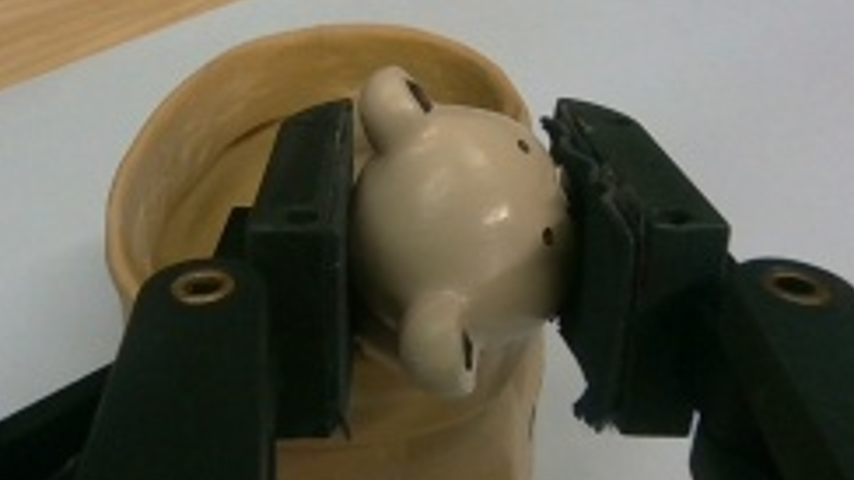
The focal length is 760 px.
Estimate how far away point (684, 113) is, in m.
0.235
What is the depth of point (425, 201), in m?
0.087
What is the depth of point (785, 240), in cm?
20.4
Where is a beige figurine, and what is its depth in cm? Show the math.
Location: (460, 225)
Edge pixels: (453, 395), (468, 111)
Size in pixels = √((468 − 453)² + (395 − 111)²) = 284 px
Actual size ≈ 3.4 cm
Distance = focal length × actual size ÷ size in pixels = 760 × 3.4 ÷ 284 = 9.1 cm
